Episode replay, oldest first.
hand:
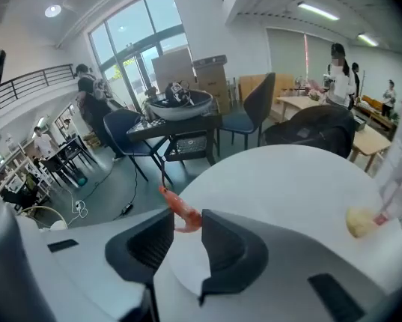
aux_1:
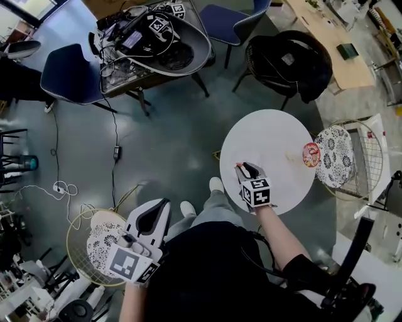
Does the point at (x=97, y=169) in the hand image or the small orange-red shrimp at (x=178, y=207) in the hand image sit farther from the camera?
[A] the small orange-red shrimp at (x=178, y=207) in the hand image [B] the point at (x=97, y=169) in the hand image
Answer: B
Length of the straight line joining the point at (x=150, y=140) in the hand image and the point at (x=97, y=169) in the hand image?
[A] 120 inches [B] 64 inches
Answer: B
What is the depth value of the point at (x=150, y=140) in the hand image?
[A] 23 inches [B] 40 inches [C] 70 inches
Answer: B
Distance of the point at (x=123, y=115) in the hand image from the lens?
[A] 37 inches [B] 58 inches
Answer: A
